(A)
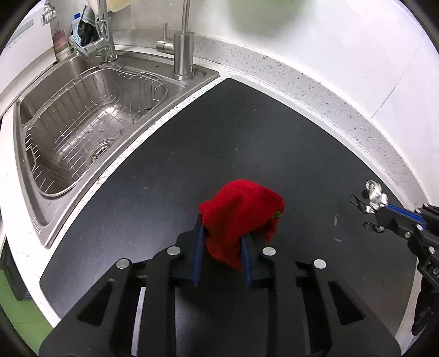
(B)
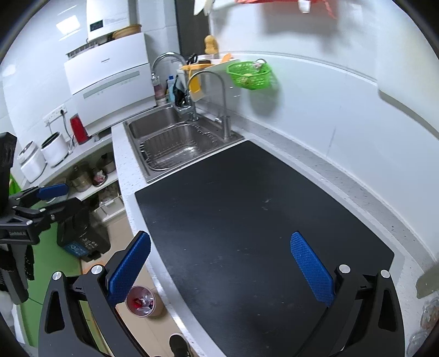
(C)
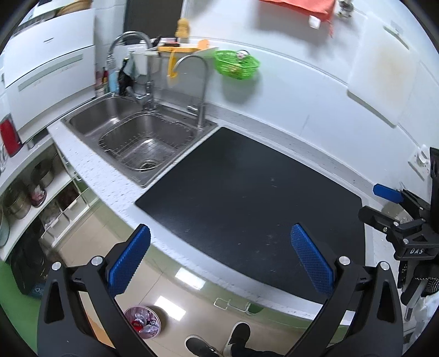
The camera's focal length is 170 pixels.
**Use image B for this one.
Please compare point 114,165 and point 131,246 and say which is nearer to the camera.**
Point 131,246, it seems.

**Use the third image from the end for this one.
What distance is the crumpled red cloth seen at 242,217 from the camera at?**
The crumpled red cloth seen at 242,217 sits about 9.9 cm away.

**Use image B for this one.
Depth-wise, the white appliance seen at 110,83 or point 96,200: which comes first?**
Closer: the white appliance seen at 110,83

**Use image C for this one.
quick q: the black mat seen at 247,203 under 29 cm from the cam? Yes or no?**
No.

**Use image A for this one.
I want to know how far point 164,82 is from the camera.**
I'd estimate 26.7 cm.

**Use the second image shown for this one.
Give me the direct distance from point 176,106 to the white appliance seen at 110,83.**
The distance is about 48.8 cm.

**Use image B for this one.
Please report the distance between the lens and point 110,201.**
I'd say 126.6 cm.

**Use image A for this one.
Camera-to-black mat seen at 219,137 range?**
Its depth is about 20.6 cm.

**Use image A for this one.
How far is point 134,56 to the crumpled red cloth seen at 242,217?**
Close to 47.3 cm.

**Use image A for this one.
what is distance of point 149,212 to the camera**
Its depth is about 15.0 cm.

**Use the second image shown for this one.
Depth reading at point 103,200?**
Roughly 126.2 cm from the viewpoint.

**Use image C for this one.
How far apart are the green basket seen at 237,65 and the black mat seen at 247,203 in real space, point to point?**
Just about 41.5 cm.

